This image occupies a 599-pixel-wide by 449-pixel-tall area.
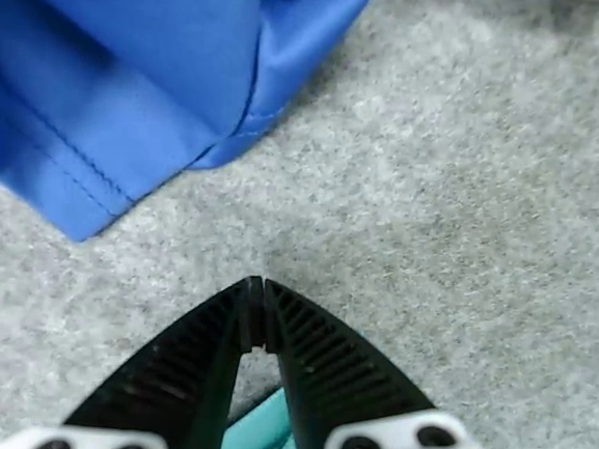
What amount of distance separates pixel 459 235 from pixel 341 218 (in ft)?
0.117

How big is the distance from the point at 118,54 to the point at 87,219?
0.049 metres

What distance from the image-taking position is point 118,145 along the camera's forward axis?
0.114 m

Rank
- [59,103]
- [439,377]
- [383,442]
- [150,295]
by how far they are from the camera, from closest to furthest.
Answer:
1. [383,442]
2. [59,103]
3. [150,295]
4. [439,377]

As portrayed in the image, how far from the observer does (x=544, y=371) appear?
0.163 m

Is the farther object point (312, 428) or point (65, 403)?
point (65, 403)

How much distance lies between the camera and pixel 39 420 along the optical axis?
0.490 ft

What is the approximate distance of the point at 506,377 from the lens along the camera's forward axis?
162mm

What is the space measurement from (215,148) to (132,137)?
0.80 inches

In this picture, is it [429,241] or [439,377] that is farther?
[439,377]

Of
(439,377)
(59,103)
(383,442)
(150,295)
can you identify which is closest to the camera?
(383,442)

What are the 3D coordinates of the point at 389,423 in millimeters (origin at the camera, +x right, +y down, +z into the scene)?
(15, 33, 79)

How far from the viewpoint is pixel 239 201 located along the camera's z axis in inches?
5.07

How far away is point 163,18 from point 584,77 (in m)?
0.108

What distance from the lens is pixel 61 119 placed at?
4.30 inches

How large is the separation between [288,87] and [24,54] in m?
0.059

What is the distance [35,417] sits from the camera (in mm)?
149

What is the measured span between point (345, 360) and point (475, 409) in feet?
0.302

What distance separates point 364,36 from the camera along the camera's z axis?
0.379ft

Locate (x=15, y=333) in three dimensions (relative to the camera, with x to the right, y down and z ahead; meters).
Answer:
(-0.084, 0.032, 0.137)

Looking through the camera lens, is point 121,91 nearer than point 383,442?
No

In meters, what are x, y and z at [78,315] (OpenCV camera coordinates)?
(-0.065, 0.027, 0.137)

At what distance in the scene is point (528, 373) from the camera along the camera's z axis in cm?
16.3
